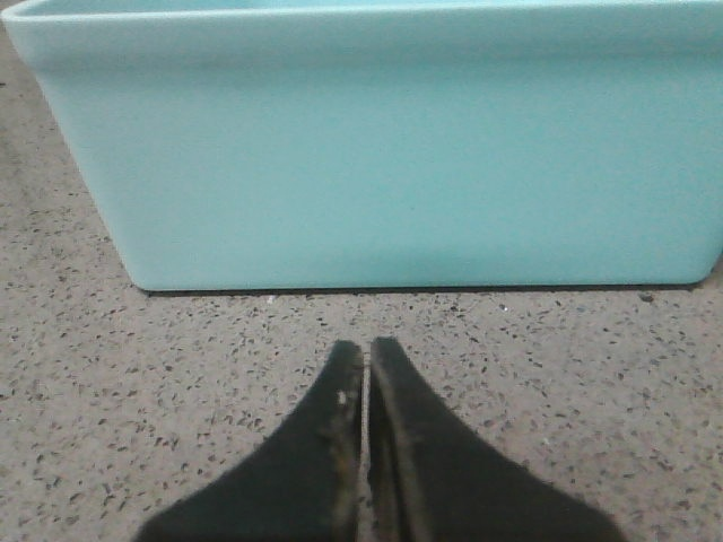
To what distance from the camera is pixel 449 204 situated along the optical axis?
18.8 cm

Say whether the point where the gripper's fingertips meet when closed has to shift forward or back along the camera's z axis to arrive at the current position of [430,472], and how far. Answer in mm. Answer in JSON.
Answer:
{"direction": "back", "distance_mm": 52}

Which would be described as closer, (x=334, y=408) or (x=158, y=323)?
(x=334, y=408)

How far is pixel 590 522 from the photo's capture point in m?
0.053

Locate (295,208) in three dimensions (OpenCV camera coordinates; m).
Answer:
(-0.023, -0.014, 0.190)

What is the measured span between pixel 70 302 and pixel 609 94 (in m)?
0.205

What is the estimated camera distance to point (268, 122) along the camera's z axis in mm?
171

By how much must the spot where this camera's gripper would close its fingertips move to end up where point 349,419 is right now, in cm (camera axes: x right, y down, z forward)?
(-0.1, -0.8, -3.6)

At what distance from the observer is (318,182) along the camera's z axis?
184mm

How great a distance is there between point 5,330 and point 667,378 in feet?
0.754

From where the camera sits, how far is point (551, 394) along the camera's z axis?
0.572 feet

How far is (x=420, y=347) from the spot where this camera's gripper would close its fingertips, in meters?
0.078

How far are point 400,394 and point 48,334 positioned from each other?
16.8 cm

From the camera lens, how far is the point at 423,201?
188 mm

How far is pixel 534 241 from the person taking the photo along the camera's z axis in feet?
0.647

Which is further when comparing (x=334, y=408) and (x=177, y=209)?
(x=177, y=209)

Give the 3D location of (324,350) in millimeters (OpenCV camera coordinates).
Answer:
(-13, 35, 192)

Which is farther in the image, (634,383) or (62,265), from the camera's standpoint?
(62,265)

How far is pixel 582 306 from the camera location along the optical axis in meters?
0.206

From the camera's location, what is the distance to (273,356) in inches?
7.51

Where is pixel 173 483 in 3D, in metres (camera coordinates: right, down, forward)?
(-0.052, 0.064, 0.153)

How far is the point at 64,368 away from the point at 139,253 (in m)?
0.046

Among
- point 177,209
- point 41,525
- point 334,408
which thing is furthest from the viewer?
point 177,209

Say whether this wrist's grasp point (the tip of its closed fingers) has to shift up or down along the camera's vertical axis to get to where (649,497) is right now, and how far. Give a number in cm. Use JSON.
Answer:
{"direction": "down", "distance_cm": 3.2}

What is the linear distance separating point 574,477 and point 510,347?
49 millimetres

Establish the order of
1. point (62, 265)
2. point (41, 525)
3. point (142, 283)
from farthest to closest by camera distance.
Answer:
point (62, 265) > point (142, 283) > point (41, 525)

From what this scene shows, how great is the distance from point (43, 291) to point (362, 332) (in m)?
0.130
